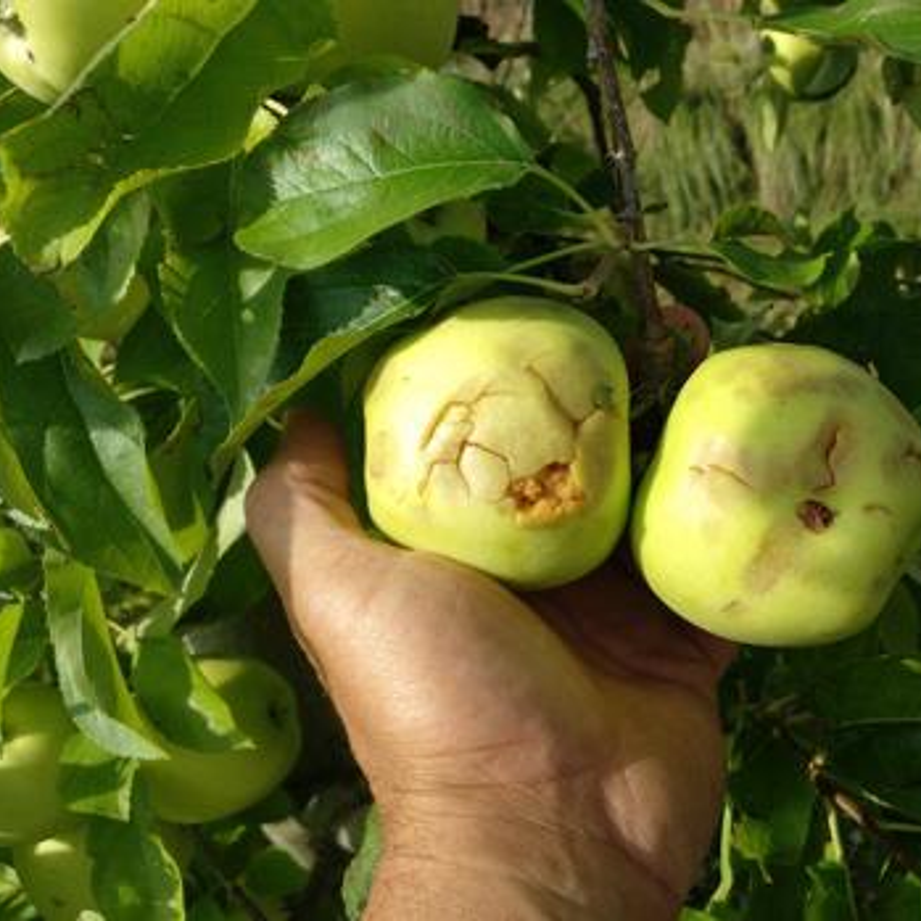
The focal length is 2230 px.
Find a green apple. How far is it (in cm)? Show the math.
Location: (782, 497)
Edges: (703, 626), (861, 368)
Size in the image = sqrt((861 - 703)^2 + (626 - 368)^2) = 303 px
True size: about 7.0 cm
Distance = focal length * true size / size in the image = 2230 * 7.0 / 303 = 51.5 cm
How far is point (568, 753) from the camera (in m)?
0.574
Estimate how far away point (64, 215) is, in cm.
49.3
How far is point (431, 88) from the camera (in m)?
0.514
